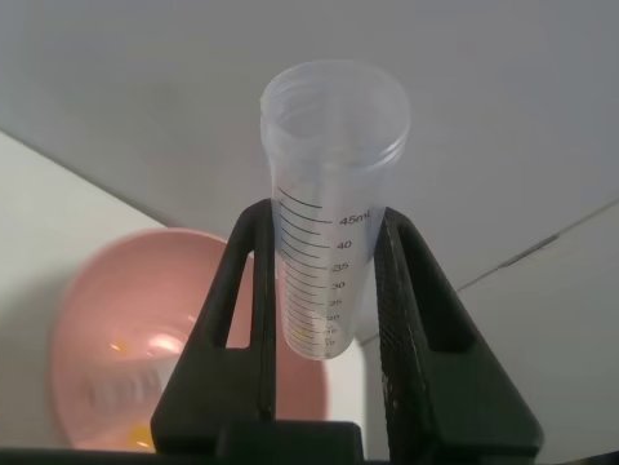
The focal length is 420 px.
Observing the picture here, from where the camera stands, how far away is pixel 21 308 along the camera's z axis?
22.3 centimetres

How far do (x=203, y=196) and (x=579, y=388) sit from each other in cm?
41.5

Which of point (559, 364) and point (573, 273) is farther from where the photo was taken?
point (559, 364)

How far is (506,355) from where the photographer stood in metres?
0.40

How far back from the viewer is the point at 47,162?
0.28m

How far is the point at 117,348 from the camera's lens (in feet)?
0.74

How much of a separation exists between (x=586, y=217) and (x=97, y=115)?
0.33 m

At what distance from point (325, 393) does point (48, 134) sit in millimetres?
246

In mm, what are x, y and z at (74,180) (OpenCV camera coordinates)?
(-166, -37, 286)

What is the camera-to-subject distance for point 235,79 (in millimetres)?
242

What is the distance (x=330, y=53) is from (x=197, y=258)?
5.41 inches

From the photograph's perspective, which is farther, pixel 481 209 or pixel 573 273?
pixel 573 273

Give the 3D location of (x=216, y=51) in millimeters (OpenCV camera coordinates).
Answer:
(-52, -101, 231)

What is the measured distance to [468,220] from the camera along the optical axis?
0.984 feet

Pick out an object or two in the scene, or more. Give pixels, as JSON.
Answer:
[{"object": "seemingly drained tube", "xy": [330, 194]}]

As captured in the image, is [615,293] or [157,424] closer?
[157,424]

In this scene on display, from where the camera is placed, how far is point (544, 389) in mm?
438

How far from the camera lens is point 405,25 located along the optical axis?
217 millimetres
